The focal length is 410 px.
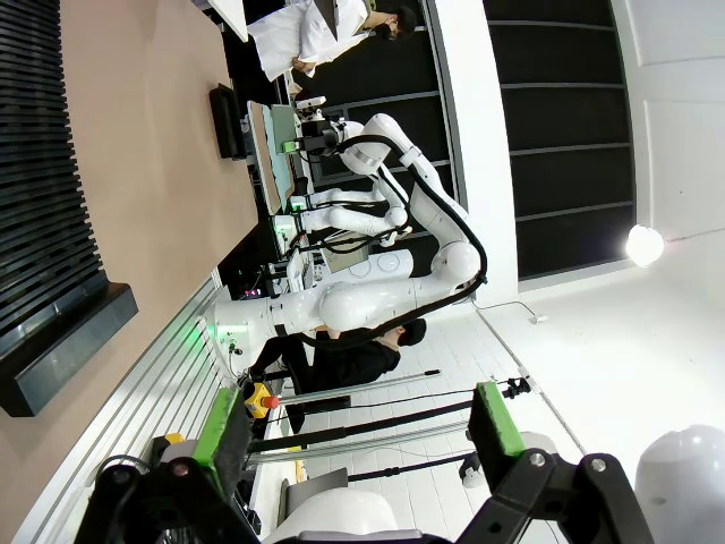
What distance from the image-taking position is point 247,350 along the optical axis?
3.486 ft

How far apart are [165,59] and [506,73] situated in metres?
5.172

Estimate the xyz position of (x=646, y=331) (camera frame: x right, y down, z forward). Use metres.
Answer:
(3.346, 0.625, 3.999)

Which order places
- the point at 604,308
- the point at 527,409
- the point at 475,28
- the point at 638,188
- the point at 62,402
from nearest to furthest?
the point at 62,402
the point at 527,409
the point at 475,28
the point at 604,308
the point at 638,188

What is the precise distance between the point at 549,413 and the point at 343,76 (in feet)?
14.582

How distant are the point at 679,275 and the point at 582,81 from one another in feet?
10.117

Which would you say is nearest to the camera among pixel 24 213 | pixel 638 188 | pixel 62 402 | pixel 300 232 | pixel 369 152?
pixel 24 213

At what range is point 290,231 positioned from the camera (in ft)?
7.478

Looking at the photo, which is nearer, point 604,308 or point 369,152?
point 369,152

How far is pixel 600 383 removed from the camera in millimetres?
3525

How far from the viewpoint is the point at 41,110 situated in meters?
0.249

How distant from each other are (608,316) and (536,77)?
3249 millimetres

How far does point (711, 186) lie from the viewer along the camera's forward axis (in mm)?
3594

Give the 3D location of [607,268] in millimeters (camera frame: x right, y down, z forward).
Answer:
(3810, -159, 5586)

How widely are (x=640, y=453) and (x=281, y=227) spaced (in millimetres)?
3232

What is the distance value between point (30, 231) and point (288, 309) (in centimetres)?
82.9

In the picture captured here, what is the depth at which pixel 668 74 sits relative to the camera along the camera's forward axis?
12.220ft

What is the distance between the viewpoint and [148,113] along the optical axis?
1.699 feet

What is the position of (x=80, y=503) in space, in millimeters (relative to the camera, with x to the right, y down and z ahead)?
(-359, 288, 378)

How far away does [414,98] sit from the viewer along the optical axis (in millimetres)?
4832

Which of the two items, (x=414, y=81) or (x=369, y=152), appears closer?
(x=369, y=152)

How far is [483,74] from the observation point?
14.581 ft
